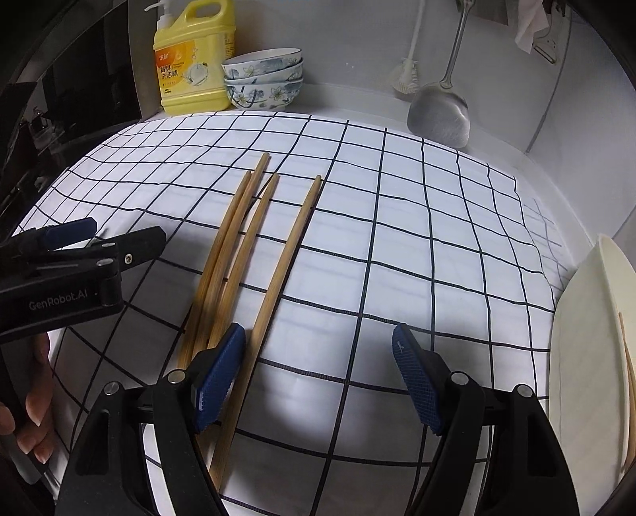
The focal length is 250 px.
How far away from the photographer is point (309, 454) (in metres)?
0.090

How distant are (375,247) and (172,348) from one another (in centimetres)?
14.4

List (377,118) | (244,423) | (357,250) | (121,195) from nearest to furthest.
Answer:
(244,423) < (357,250) < (121,195) < (377,118)

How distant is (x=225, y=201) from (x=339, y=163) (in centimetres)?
11.6

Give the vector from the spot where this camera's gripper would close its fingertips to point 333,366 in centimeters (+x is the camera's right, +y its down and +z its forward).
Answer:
(0.6, 1.2, -1.2)

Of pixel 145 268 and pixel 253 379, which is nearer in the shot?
pixel 253 379

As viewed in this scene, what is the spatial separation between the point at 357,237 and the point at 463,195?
148 mm

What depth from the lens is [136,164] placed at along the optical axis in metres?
0.217

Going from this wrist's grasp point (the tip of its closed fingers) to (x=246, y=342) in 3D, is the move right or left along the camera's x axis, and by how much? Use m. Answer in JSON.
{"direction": "left", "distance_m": 0.039}

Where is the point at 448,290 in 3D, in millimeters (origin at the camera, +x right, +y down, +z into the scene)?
(88, 14, 150)

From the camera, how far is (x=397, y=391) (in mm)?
111

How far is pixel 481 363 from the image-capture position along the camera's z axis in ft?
0.396

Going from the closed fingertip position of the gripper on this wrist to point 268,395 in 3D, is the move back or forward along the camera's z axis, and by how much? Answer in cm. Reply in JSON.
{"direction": "back", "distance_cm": 2.3}

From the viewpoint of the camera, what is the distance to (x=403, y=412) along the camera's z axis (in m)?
0.105

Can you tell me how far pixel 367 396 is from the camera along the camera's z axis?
4.30 inches

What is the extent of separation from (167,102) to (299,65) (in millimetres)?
237

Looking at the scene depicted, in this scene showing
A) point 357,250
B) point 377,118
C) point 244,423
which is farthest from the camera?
point 377,118

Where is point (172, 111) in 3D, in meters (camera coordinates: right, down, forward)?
(-0.256, -0.278, 0.300)

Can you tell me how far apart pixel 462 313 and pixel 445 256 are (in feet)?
0.156

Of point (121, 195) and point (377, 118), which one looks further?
point (377, 118)

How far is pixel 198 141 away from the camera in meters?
0.244

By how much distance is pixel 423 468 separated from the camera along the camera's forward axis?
85mm

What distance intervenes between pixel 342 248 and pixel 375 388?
9.1 cm

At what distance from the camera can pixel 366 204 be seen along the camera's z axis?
192 millimetres

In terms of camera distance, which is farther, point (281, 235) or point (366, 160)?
point (366, 160)

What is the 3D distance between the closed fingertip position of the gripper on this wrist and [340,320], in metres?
0.015

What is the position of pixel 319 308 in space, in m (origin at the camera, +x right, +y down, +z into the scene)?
(0.000, 0.021, 0.136)
